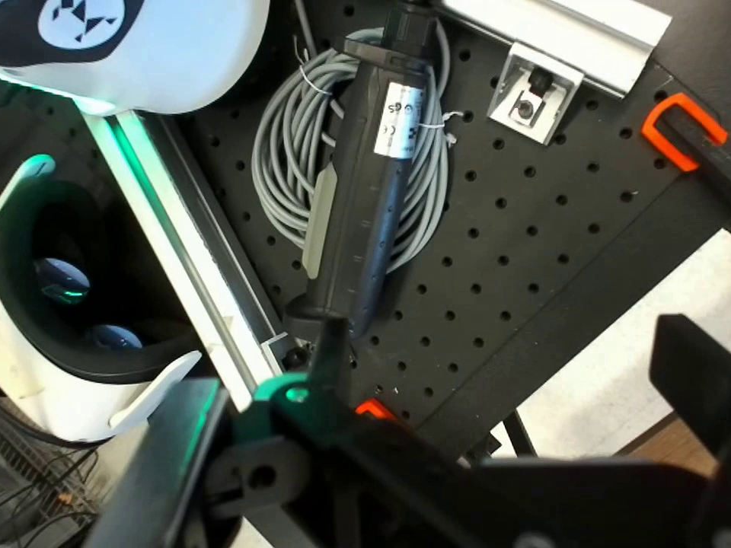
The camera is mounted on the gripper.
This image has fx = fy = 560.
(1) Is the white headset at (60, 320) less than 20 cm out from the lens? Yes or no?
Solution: no
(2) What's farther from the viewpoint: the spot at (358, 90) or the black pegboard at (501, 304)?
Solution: the black pegboard at (501, 304)
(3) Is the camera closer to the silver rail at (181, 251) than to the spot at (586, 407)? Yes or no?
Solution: yes
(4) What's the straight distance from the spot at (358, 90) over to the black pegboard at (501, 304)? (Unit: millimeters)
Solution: 158 mm
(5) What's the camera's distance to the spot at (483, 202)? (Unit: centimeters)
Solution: 34.2 cm
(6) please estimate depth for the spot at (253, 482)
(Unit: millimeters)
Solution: 114 mm
